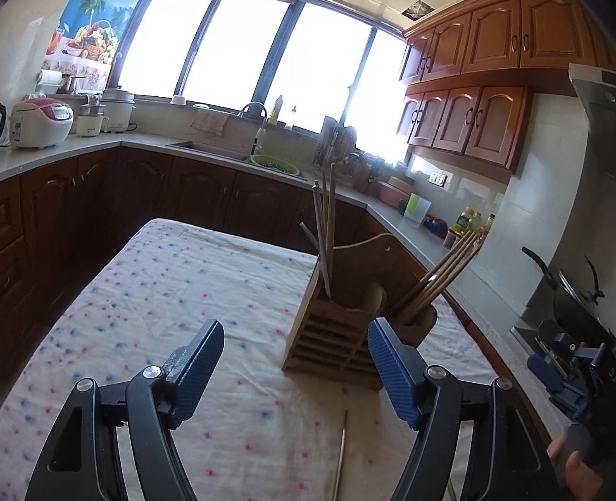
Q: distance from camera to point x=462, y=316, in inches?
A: 23.6 inches
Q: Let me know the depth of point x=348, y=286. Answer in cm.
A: 30.3 centimeters
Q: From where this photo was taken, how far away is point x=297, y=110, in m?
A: 1.742 meters
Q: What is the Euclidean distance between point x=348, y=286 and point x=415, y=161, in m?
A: 2.017 meters
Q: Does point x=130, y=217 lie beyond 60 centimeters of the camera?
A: yes
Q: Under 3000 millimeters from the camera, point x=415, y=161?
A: yes
